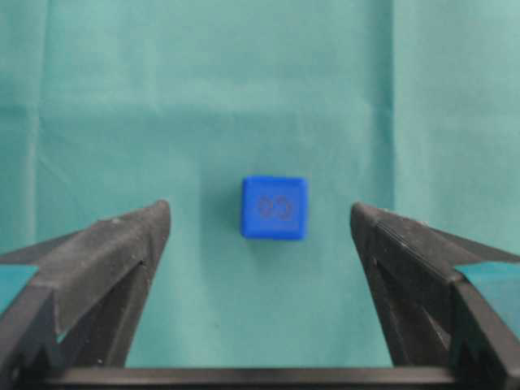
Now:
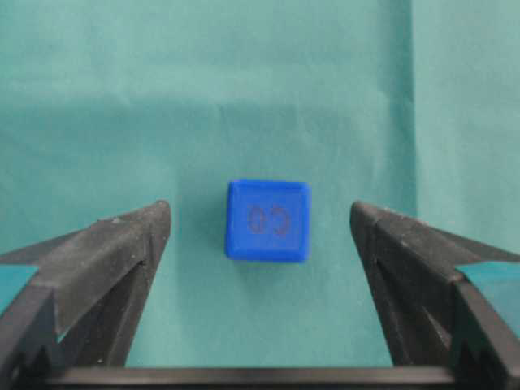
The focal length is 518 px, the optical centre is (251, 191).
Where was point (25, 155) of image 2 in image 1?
[76, 154]
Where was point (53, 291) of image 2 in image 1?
on the gripper
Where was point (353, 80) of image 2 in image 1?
[344, 93]
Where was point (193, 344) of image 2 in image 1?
[214, 306]
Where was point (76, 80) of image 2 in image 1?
[117, 92]
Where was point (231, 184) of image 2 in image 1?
[244, 180]
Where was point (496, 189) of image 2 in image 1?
[459, 182]
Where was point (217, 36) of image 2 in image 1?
[232, 55]
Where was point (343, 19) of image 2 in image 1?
[336, 42]
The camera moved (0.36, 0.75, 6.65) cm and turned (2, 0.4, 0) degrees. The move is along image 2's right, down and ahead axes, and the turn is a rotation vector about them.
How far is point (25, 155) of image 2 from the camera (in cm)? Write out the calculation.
In image 1: (76, 154)
Lens distortion: small
With the camera's turn undone = (76, 154) rotated by (-2, -0.4, 0) degrees = (72, 172)
Disparity in x = 72 − 25 = 47 px
Pixels from centre = 72 − 251 = -179 px
Depth = (focal length × move right − pixels from centre × move ahead) ÷ disparity = (518 × 0.36 − (-179) × 6.65) ÷ 47 = (186.48 − (-1190.35)) ÷ 47 = 1376.83 ÷ 47 = 29.3 cm
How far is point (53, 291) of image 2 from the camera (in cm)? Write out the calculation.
In image 1: it moves with the camera, so can't triangulate
Estimated depth ≈ 9.0 cm
